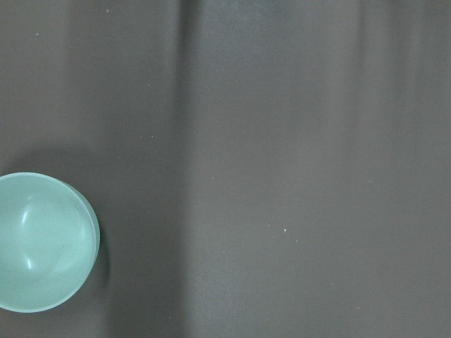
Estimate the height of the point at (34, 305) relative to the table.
It's 4.6 cm up.
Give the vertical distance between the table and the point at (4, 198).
It's 3.1 cm up.
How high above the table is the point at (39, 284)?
It's 1.9 cm up.
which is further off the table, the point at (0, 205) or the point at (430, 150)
It's the point at (0, 205).
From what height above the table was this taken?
It's 36.6 cm up.
